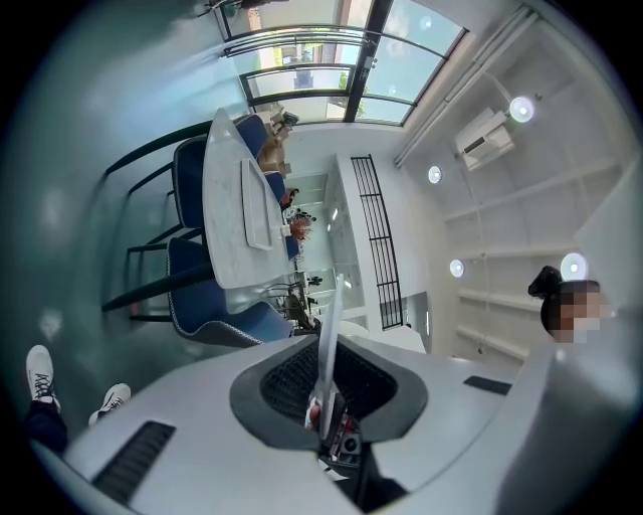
the table at pixel <223, 215>/the spot at pixel <347, 215> closer to camera - the table at pixel <223, 215>
distance to the spot at pixel <439, 314> minus distance to the spot at pixel <267, 164> - 0.88 meters
depth reading for the spot at pixel <375, 136> - 3.82 meters
